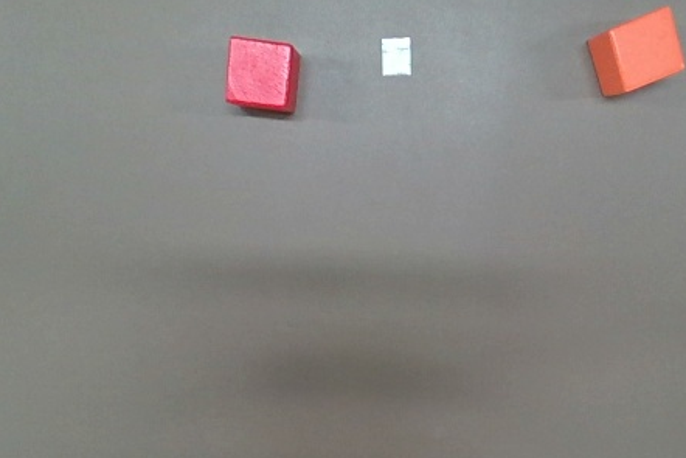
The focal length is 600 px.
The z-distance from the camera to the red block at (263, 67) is 467 millimeters.
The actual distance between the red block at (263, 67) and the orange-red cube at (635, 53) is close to 290 millimeters.
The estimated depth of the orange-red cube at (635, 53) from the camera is 464 millimeters.
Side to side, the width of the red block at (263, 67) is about 56 millimeters.
